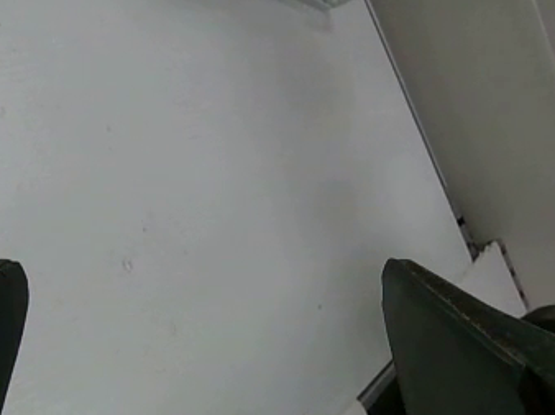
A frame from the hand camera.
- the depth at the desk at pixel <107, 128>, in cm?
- 37.2 centimetres.
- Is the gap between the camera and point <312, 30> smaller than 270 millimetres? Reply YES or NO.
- NO.
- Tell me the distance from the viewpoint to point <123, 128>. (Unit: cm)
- 38.3 centimetres.
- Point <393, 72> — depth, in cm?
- 74.2 centimetres.
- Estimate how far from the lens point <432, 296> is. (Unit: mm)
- 117 millimetres.
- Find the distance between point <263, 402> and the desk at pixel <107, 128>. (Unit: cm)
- 19.5 centimetres.
